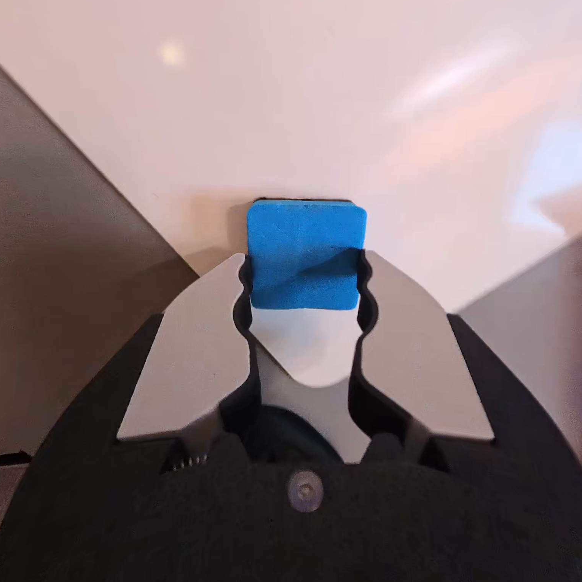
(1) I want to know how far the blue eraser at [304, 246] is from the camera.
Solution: Around 0.130m
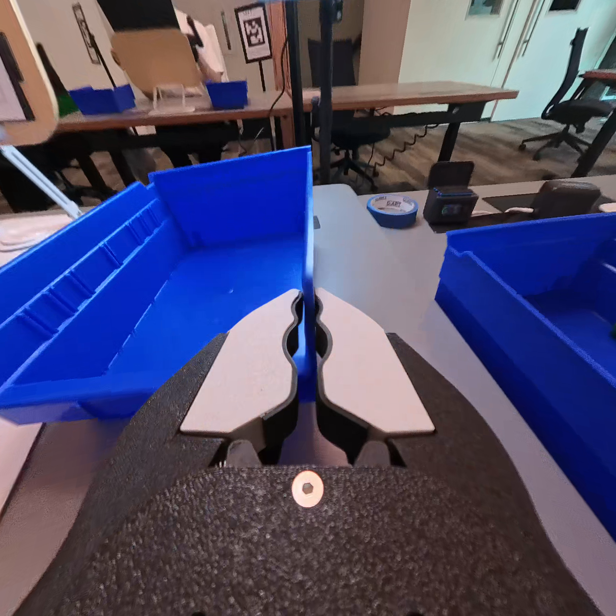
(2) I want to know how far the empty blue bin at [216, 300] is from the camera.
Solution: Around 0.291m
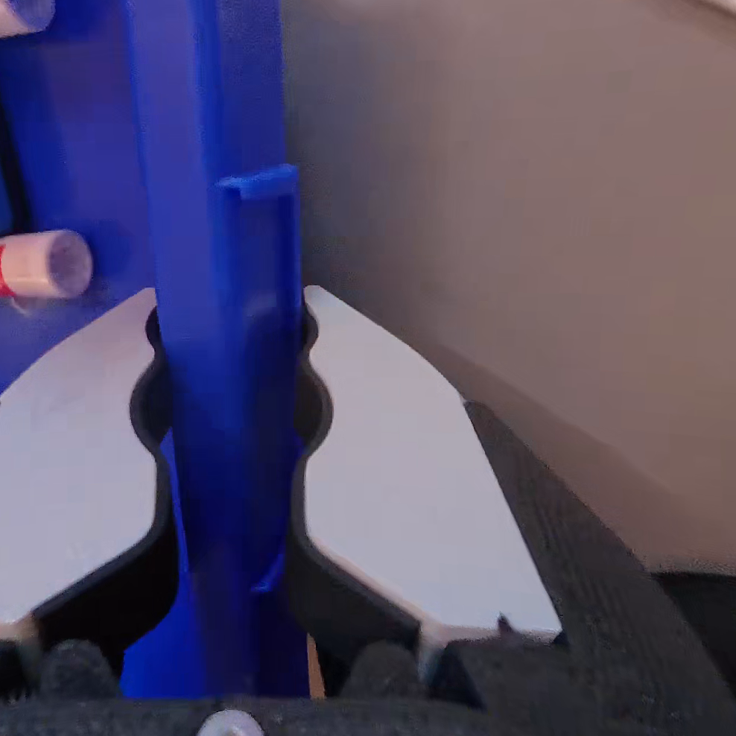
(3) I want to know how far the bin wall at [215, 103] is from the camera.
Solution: Around 0.086m
